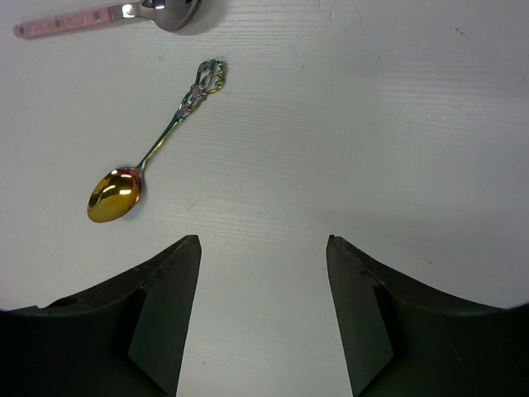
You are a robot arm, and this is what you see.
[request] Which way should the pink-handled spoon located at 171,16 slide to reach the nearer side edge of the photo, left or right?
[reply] left
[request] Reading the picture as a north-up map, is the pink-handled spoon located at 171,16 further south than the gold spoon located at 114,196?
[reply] no
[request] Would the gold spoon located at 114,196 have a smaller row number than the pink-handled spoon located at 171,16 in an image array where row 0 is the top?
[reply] no
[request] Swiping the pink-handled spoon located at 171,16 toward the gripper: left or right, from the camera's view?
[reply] right
